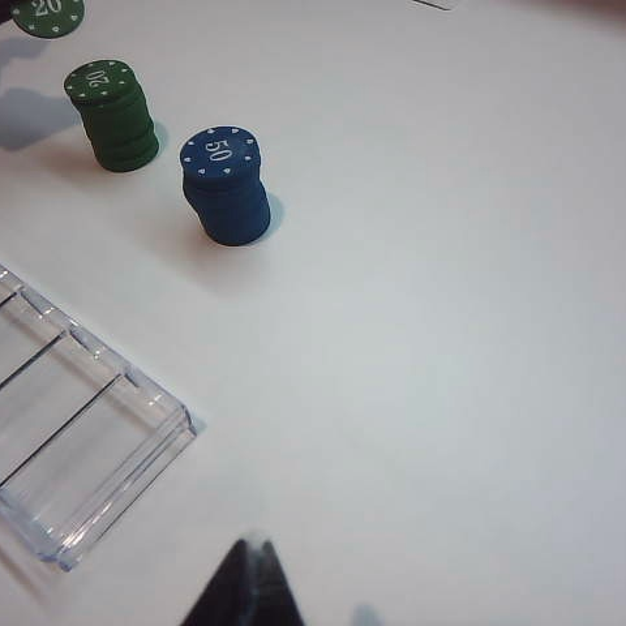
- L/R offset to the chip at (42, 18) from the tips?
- left: 14.0 cm
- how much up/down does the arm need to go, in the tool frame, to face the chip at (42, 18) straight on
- up: 4.8 cm
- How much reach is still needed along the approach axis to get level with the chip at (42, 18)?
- approx. 29.0 cm
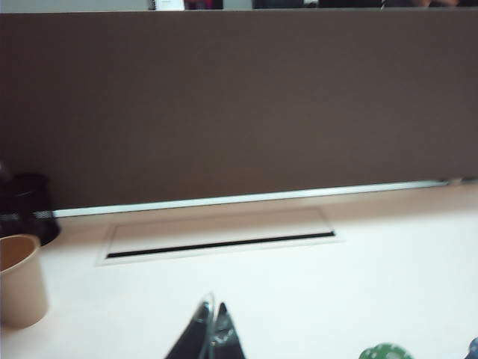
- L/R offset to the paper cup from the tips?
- left: 25.0 cm
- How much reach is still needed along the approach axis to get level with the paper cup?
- approx. 21.3 cm
